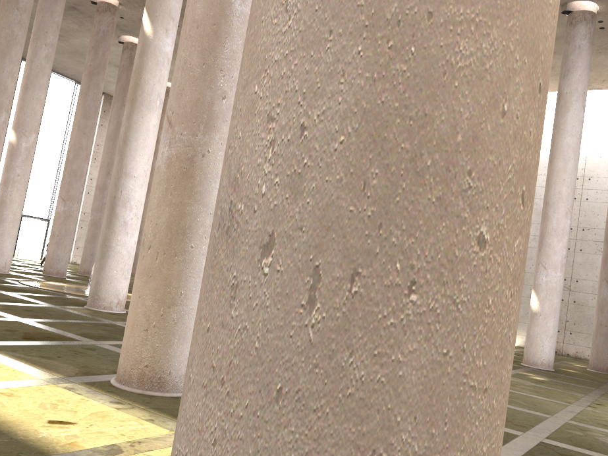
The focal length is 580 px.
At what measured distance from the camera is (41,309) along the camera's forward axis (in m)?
11.1

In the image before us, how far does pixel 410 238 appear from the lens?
114 cm

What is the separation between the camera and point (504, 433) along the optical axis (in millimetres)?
6720

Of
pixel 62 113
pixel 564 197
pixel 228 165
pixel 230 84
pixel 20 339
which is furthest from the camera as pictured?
pixel 62 113

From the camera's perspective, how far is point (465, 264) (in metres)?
1.18

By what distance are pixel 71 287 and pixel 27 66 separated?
743 cm

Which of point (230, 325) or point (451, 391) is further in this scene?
point (230, 325)

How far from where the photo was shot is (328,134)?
3.88 feet

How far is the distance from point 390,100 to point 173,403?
504 cm

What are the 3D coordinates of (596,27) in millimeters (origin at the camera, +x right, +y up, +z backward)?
(9068, 6219, -18112)

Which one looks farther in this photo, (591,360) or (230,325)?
(591,360)

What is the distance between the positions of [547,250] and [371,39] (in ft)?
54.3

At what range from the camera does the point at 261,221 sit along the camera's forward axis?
1.23m

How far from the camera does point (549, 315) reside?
16080 mm

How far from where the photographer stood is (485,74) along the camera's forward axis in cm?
120

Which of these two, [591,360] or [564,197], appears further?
[591,360]

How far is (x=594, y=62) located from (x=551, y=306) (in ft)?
32.0

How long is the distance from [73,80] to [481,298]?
36.3 metres

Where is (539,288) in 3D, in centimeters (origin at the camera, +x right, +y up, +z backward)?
(657, -170, -1628)

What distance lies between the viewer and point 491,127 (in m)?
1.21

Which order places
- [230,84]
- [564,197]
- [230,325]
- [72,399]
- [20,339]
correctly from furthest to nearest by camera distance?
[564,197], [20,339], [230,84], [72,399], [230,325]

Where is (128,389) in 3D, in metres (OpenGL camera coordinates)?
(-1.74, -1.60, -5.81)

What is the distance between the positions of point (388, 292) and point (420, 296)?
6 centimetres
